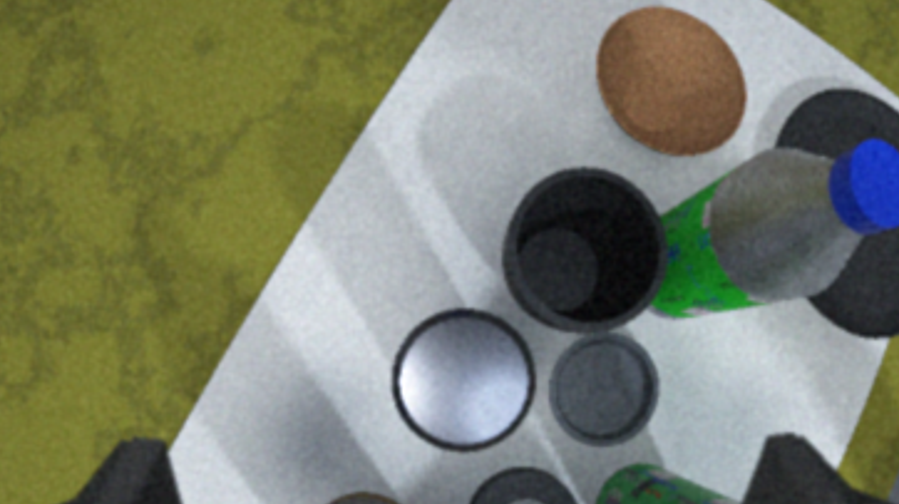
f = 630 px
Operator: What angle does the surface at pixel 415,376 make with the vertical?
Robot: 89°
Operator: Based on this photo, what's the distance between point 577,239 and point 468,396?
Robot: 16.9 cm
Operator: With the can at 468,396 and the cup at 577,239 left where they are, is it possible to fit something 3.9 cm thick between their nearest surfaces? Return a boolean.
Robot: False
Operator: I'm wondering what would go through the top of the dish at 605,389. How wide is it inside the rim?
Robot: 5.8 cm
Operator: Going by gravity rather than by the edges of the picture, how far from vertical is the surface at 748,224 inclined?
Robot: 25°
